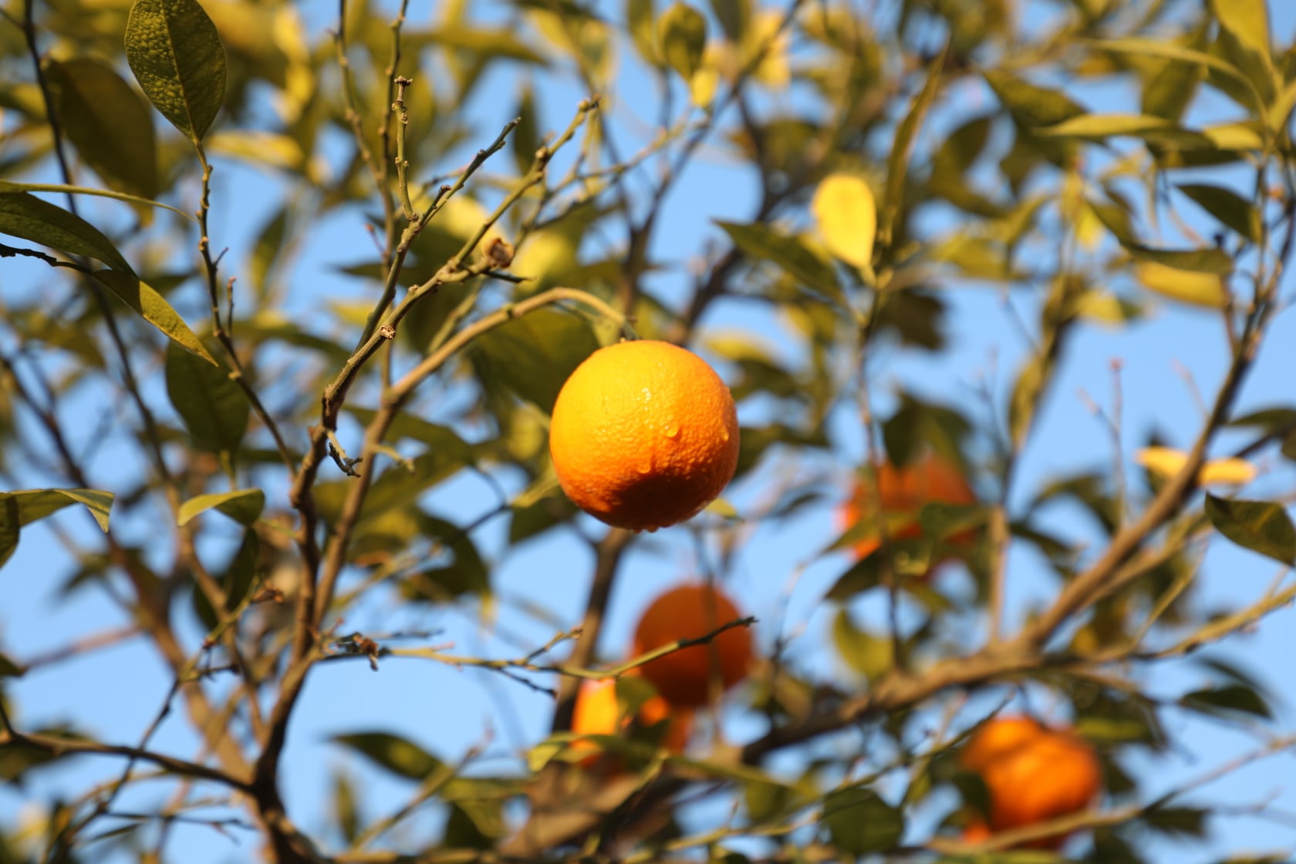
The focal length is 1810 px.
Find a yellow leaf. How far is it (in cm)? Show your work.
Pixel: (1206, 473)
Endpoints: (1134, 456), (1255, 476)
Size in the image = √((1255 − 1134)² + (476 − 456)²) = 123 px
True size ≈ 6.2 cm
Depth = focal length × true size / size in the image = 1810 × 6.2 / 123 = 91.2 cm
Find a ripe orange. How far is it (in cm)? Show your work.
Pixel: (644, 436)
Endpoints: (566, 494), (720, 377)
Size in the image = √((720 − 566)² + (494 − 377)²) = 193 px
True size ≈ 7.3 cm
Depth = focal length × true size / size in the image = 1810 × 7.3 / 193 = 68.5 cm
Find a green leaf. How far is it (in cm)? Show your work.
Pixel: (903, 150)
Endpoints: (878, 241), (945, 47)
Size in the image = √((945 − 878)² + (241 − 47)²) = 205 px
True size ≈ 9.2 cm
Depth = focal length × true size / size in the image = 1810 × 9.2 / 205 = 81.2 cm
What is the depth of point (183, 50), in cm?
64.4
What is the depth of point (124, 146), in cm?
80.7
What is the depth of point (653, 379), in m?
0.68
